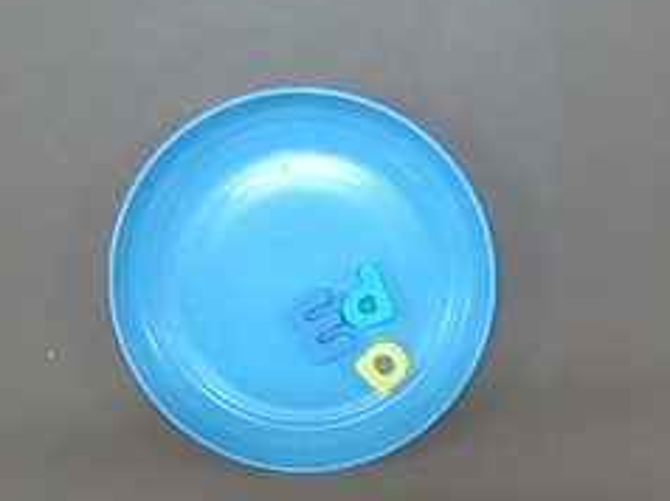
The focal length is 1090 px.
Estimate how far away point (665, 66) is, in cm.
56.2
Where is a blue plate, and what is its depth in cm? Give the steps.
Position in the image: (302, 249)
Opposite edges: (111, 280), (494, 280)
Size in the image = 494 - 111 = 383 px
Actual size ≈ 19.5 cm
Distance from the camera = focal length × actual size / size in the image = 1090 × 19.5 / 383 = 55.5 cm
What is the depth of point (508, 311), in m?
0.582
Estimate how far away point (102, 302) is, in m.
0.579
